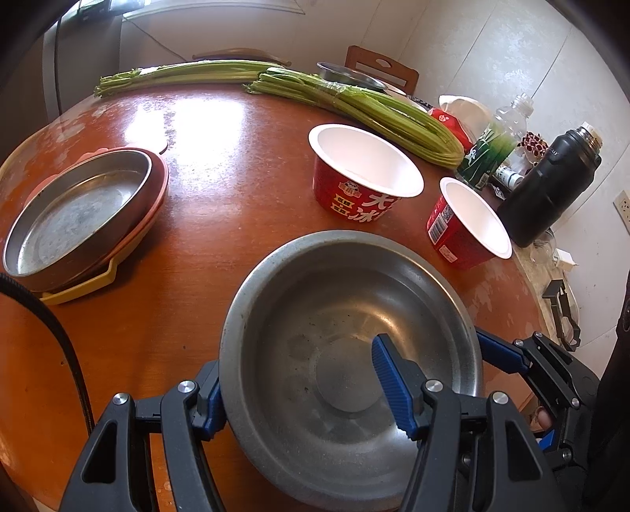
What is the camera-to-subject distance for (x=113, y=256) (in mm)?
103

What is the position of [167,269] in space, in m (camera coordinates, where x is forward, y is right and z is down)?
(0.141, -0.097, -0.004)

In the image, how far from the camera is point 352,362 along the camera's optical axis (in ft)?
0.468

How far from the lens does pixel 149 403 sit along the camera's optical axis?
0.215 ft

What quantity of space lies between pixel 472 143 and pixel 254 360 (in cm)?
52.0

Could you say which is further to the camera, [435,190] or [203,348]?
[435,190]

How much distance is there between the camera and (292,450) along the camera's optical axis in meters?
0.094

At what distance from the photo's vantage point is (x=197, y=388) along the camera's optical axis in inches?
2.91

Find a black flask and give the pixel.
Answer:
(551, 189)

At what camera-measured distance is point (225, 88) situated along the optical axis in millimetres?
326

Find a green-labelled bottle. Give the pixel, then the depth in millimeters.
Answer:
[492, 145], 281 millimeters

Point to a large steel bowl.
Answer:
[338,355]

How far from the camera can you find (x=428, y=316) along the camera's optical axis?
14.4cm

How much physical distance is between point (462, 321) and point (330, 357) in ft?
0.282

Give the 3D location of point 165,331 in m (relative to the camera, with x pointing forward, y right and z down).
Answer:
(0.121, -0.088, 0.033)

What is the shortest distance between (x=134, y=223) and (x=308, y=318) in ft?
0.391

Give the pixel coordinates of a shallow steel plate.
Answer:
[75,209]

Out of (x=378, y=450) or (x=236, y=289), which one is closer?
(x=378, y=450)

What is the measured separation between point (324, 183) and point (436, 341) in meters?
0.148

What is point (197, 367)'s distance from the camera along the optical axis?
4.65 inches

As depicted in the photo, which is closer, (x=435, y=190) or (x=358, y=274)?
(x=358, y=274)
